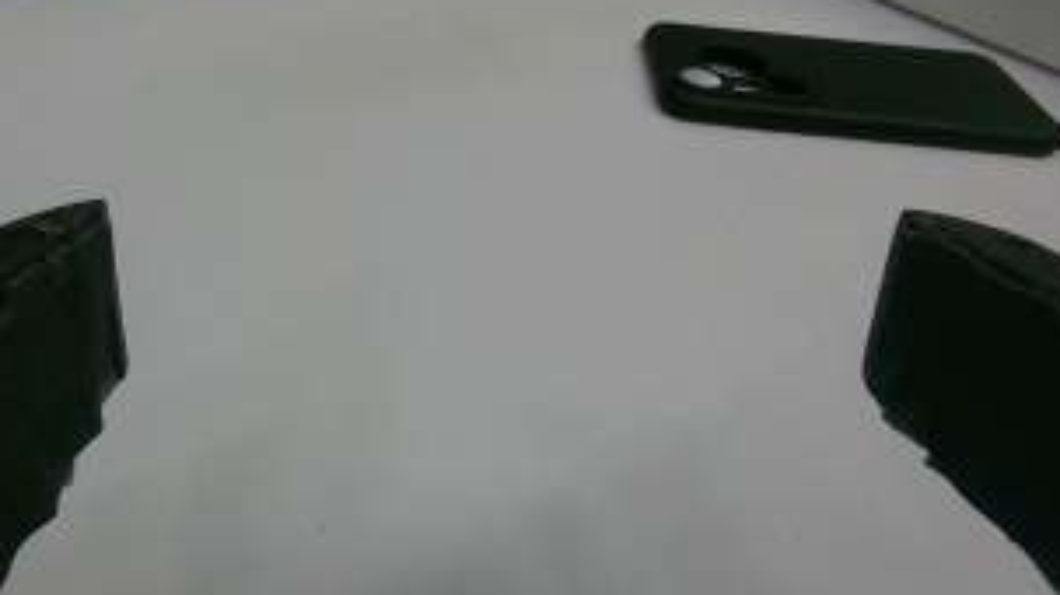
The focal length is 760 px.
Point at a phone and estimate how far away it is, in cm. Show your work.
Pixel: (736, 75)
Opposite edges: (652, 68), (1045, 109)
Size in pixels = sqrt((1045 - 652)^2 + (109 - 68)^2) = 395 px
Real size ≈ 16.6 cm
Depth = focal length * real size / size in pixels = 760 * 16.6 / 395 = 31.9 cm
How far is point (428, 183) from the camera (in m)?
0.272
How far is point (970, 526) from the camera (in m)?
0.180
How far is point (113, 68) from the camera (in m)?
0.323
